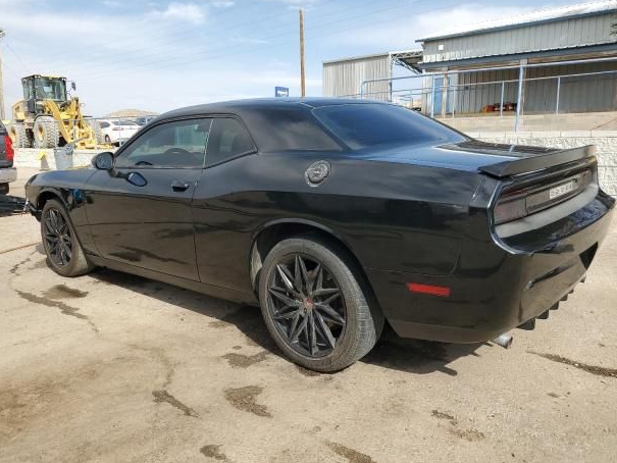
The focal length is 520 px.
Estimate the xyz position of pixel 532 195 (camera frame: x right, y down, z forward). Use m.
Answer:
(1.07, -0.17, 2.50)

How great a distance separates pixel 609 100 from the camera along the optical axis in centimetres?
1506

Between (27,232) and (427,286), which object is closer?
(427,286)

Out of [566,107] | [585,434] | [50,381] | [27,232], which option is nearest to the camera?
[585,434]

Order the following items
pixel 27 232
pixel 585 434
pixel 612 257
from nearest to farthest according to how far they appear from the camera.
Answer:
pixel 585 434, pixel 612 257, pixel 27 232

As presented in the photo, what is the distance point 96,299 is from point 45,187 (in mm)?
1292

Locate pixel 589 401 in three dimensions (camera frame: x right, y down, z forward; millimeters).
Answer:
(1374, 829, 2552)

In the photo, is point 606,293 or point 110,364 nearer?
point 110,364

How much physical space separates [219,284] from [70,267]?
2126mm

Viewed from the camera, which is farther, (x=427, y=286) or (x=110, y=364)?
(x=110, y=364)

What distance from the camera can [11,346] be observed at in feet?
11.2

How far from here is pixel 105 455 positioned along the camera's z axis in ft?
7.35

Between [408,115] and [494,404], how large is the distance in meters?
2.04

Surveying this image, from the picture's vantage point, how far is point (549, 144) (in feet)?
25.8

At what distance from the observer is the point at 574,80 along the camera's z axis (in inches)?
619

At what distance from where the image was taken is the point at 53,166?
17.3 meters

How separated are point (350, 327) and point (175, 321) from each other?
1.57 metres

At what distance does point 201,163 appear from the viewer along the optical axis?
11.2ft

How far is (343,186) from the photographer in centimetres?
263

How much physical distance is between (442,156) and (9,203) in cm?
783

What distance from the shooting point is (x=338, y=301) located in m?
2.81

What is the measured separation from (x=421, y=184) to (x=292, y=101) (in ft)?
4.26

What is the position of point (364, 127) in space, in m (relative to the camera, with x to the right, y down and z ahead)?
(0.34, -0.63, 3.17)
